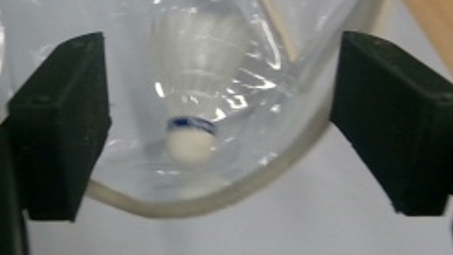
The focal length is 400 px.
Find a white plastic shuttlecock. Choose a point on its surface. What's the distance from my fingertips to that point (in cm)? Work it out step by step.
Where the fingertips would meet: pixel (225, 92), depth ≈ 11.2 cm
White plastic shuttlecock: pixel (198, 37), depth ≈ 33.4 cm
Ahead = object depth - fingertip depth = 33.4 - 11.2 = 22.2 cm
Right of the fingertips ≈ -0.4 cm
Down from the fingertips ≈ -3.3 cm
Total distance = √(ahead² + right² + down²) = √(22.2² + (-0.4)² + (-3.3)²) = 22.4 cm
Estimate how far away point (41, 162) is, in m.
0.08
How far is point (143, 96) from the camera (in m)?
0.31
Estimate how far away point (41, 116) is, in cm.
7.3
